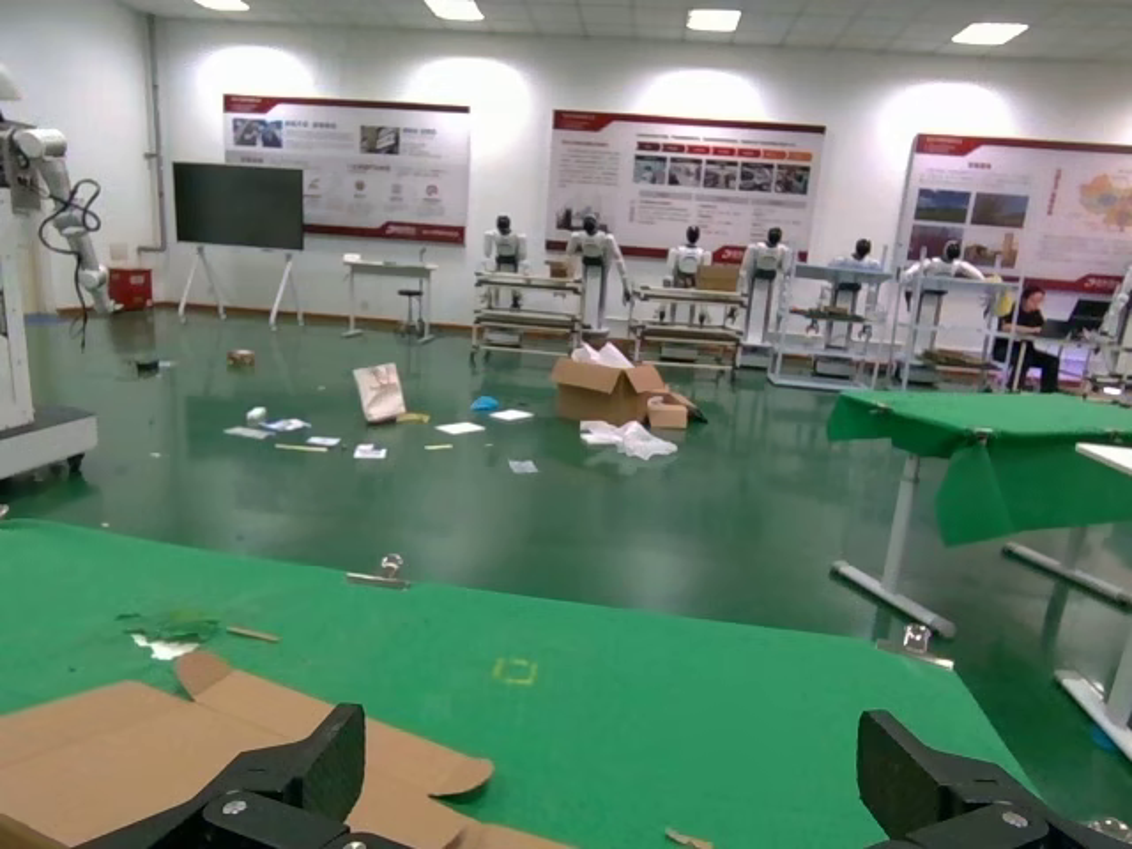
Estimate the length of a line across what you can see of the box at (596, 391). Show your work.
Physical size ~ 59.5 cm
Endpoints: (558, 388), (647, 397)
Apparent size = sqrt((647 - 558)**2 + (397 - 388)**2) = 89 px
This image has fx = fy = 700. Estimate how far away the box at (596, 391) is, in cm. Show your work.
Depth = focal length * physical size / apparent size = 700 * 59.5 / 89 = 468.0 cm
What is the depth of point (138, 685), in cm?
56.5
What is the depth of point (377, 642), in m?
0.689
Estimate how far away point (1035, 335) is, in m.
5.749
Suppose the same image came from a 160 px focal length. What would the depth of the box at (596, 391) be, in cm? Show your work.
Depth = focal length * physical size / apparent size = 160 * 59.5 / 89 = 107.0 cm
